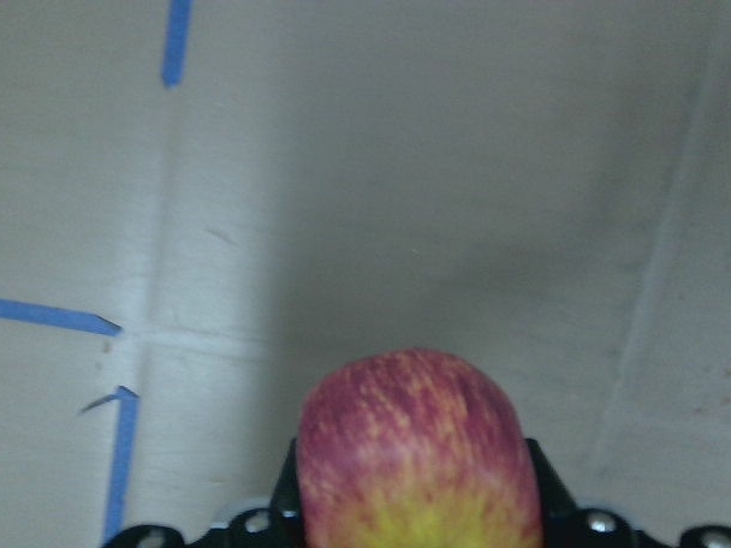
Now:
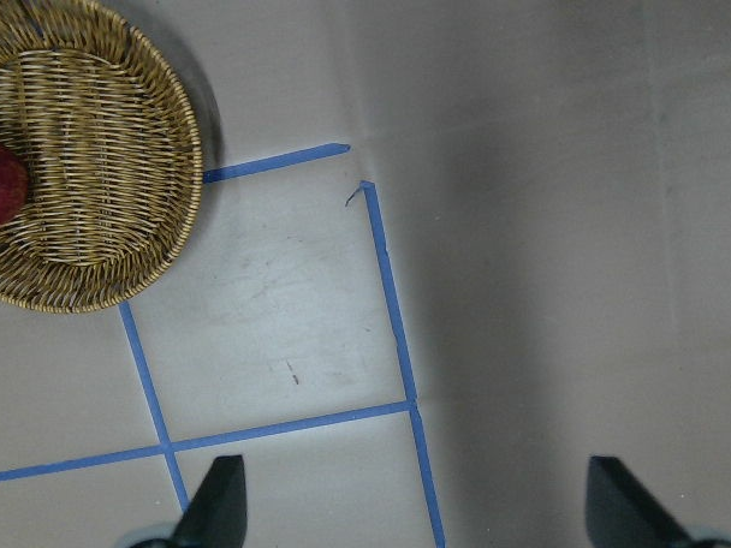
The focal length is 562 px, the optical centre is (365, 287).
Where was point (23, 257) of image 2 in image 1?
out of view
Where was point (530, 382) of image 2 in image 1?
out of view
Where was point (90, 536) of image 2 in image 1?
out of view
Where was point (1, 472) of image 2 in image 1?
out of view
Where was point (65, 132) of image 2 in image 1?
out of view
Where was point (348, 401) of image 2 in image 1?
out of view
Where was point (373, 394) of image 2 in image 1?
out of view
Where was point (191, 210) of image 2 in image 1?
out of view
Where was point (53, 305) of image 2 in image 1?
out of view
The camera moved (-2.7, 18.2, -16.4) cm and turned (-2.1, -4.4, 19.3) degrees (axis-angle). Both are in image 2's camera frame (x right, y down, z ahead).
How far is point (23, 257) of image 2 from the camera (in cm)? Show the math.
In image 1: out of view, so can't triangulate
Depth ≈ 48.3 cm
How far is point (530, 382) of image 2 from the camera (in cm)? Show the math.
In image 1: out of view, so can't triangulate
Depth ≈ 50.6 cm
